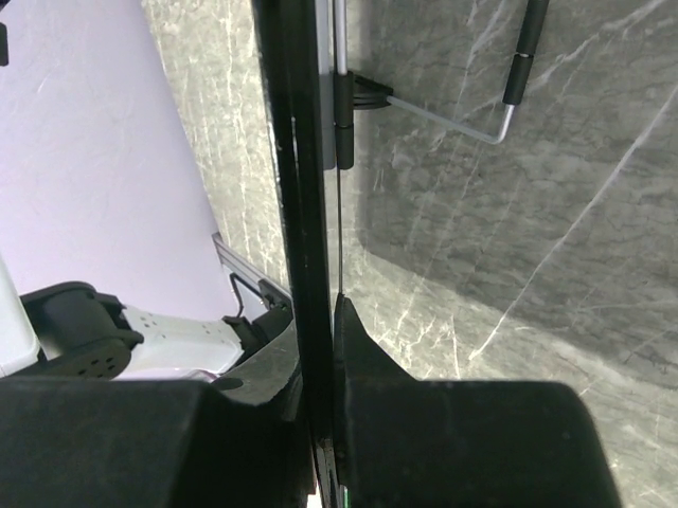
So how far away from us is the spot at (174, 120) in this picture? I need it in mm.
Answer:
747 mm.
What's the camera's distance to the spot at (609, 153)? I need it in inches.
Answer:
8.6 in.
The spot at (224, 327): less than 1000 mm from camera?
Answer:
Yes.
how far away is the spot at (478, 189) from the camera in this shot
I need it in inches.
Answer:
11.7 in.
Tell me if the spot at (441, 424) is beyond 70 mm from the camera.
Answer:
No.
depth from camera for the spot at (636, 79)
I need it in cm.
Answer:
19.6 cm.
